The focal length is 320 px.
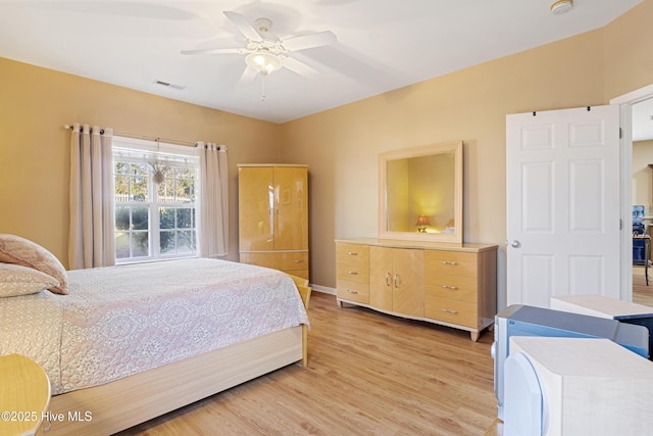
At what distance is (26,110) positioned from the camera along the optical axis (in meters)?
3.12

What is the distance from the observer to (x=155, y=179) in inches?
159

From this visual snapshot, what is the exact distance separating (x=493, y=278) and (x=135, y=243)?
4.05 metres

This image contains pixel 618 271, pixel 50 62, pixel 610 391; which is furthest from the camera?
pixel 50 62

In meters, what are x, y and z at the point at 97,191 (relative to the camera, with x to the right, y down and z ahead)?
(-2.44, -0.28, 3.42)

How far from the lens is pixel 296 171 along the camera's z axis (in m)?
4.65

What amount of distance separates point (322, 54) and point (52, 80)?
276 centimetres

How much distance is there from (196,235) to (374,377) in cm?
308

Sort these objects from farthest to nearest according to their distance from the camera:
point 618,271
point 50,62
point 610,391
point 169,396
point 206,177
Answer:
point 206,177, point 50,62, point 618,271, point 169,396, point 610,391

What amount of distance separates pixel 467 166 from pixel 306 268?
253cm

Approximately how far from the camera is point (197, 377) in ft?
6.44

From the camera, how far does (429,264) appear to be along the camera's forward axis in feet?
10.6

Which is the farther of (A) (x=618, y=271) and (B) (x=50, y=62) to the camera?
(B) (x=50, y=62)

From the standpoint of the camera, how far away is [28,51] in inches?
114

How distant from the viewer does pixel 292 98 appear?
420cm

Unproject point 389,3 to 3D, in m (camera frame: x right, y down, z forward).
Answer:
(0.45, -1.54, 2.30)

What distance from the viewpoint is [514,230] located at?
9.68 ft

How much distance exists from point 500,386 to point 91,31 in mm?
3533

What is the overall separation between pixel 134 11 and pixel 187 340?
2.35m

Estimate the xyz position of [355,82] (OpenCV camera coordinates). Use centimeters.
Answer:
(34, -156, 370)

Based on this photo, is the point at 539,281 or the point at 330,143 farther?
the point at 330,143

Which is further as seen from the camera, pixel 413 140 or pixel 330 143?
pixel 330 143

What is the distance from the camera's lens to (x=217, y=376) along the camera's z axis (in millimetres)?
2059
